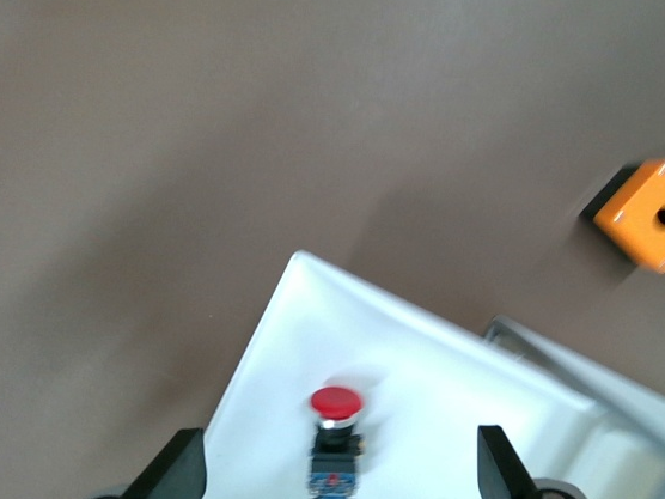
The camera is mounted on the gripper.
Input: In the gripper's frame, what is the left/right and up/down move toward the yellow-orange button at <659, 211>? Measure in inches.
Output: 11.4 inches right; 3.1 inches up
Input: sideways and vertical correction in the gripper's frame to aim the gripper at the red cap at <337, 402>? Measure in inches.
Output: 0.5 inches left; 2.3 inches down
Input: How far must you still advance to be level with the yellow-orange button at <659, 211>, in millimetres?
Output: 282 millimetres
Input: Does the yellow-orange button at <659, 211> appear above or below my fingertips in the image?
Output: above
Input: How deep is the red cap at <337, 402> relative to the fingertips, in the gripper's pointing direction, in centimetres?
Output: 16.8 centimetres
